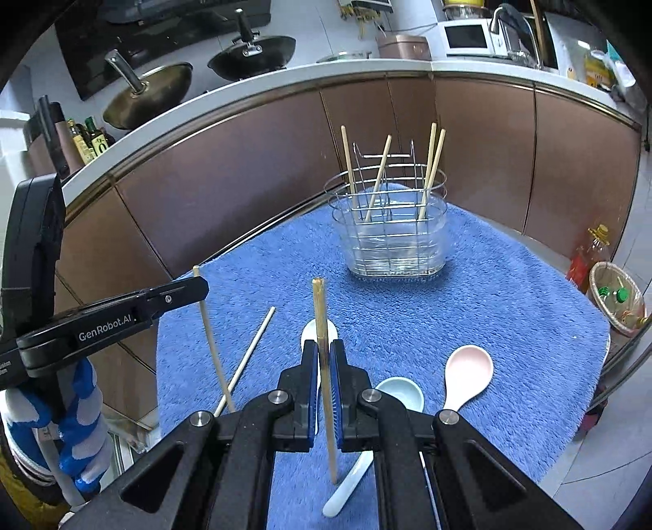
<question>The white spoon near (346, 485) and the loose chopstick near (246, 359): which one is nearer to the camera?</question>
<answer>The white spoon.</answer>
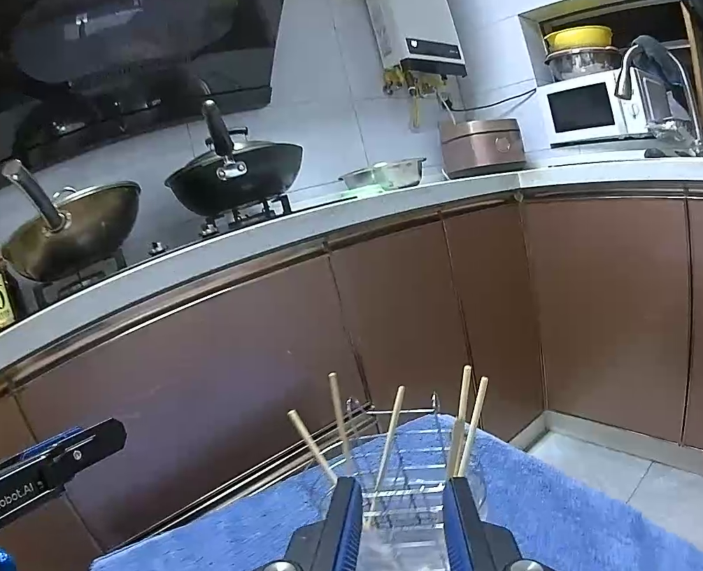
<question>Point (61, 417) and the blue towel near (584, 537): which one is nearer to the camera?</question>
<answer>The blue towel near (584, 537).</answer>
